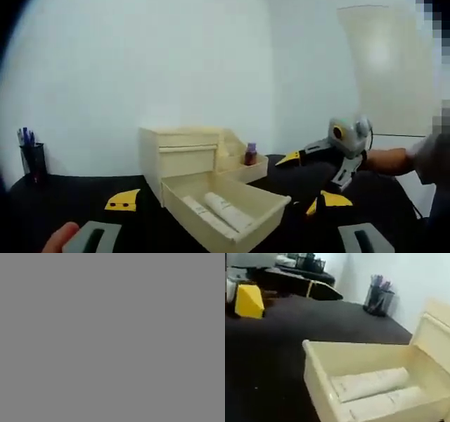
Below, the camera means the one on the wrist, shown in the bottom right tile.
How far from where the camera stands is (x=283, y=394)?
0.698ft

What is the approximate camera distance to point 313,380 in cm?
20.0

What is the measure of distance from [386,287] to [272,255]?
49.1 centimetres

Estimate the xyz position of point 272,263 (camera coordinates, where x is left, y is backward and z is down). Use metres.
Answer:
(0.106, -0.258, -0.114)

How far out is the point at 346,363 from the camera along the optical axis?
0.250 metres

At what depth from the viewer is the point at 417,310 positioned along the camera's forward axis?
1.838ft

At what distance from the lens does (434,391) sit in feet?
0.791

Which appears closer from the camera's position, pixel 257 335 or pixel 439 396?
pixel 439 396

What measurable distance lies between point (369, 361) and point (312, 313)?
0.953ft

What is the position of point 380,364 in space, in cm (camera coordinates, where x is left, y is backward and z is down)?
(-6.5, -27.5, 4.1)

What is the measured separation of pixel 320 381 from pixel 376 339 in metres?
0.302

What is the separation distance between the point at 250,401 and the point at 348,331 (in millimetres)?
303

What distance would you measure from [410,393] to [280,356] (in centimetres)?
20.3

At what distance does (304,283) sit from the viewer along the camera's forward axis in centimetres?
27.0

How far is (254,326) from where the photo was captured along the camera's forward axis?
0.354 metres

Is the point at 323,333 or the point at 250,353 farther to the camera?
the point at 323,333

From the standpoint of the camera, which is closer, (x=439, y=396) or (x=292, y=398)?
(x=292, y=398)

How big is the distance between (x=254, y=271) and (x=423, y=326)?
274 mm

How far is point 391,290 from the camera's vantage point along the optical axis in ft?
2.315

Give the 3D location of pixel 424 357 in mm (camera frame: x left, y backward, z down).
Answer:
(-137, -266, 30)

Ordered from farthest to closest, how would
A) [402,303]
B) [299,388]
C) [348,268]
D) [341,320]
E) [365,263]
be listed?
1. [348,268]
2. [365,263]
3. [402,303]
4. [341,320]
5. [299,388]

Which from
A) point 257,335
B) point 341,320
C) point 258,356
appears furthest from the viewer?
point 341,320

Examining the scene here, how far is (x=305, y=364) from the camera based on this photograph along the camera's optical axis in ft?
0.762
